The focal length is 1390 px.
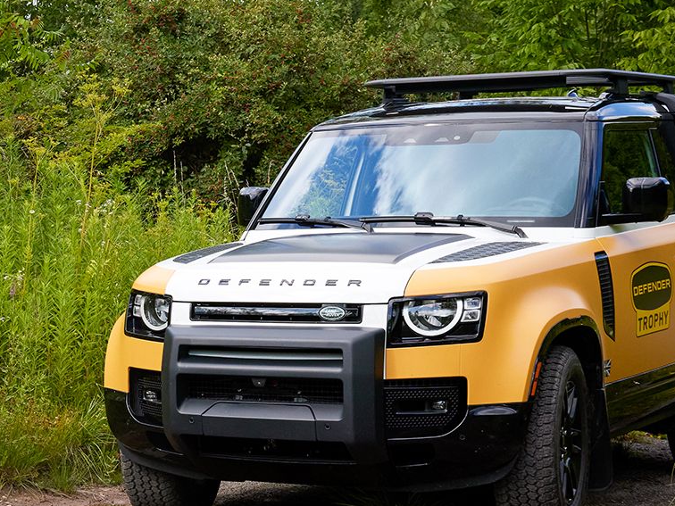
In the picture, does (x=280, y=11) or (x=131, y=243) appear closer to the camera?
(x=131, y=243)

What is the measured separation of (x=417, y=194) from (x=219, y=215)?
13.2ft

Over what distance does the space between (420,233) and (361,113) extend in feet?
4.60

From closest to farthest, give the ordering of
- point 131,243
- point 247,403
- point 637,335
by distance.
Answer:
point 247,403
point 637,335
point 131,243

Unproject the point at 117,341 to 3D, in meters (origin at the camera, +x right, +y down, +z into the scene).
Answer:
(-1.04, 0.42, 6.61)

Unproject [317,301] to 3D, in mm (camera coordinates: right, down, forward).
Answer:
(-85, 205, 5918)

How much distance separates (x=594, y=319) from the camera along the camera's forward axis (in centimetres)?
655

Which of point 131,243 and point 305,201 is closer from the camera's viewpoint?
point 305,201

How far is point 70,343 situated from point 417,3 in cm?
2247

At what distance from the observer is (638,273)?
7125mm

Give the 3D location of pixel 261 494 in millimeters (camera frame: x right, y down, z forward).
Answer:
(-412, 1307, 7517)

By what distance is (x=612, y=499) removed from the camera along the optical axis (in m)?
7.40

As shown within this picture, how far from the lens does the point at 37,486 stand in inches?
293

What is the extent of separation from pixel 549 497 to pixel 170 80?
12.7 m

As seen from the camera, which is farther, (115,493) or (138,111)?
(138,111)

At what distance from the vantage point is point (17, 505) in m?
7.13

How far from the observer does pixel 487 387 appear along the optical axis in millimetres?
5880

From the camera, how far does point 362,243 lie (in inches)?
253

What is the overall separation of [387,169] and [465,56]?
15.5 metres

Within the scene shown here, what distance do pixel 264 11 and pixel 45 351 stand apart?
33.0 ft

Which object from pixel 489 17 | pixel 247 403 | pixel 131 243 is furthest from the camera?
pixel 489 17

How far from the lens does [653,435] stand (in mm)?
9304

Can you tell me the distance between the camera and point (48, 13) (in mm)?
30661
